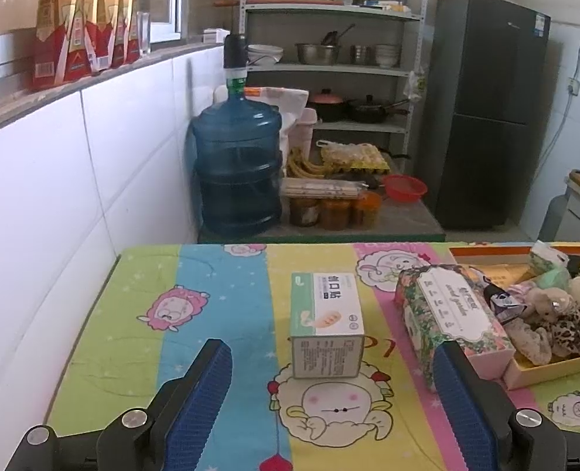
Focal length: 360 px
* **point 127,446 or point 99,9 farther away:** Point 99,9
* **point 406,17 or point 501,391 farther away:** Point 406,17
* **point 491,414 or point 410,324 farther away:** Point 410,324
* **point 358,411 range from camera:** 30.2 cm
